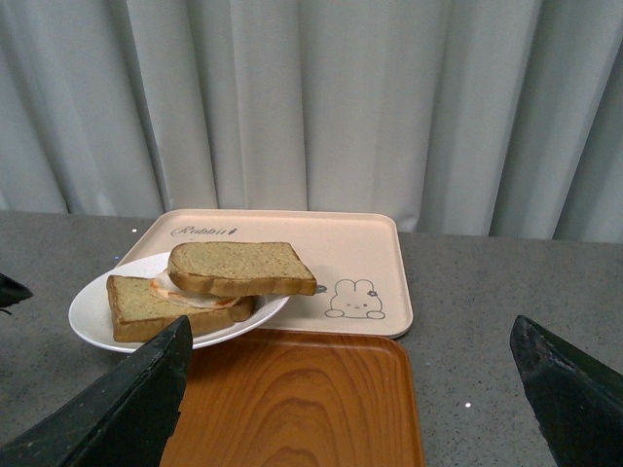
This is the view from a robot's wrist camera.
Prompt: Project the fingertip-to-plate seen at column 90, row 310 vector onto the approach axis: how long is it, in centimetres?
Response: 22.8

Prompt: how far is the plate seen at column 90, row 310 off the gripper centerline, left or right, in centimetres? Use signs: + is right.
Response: -23.7

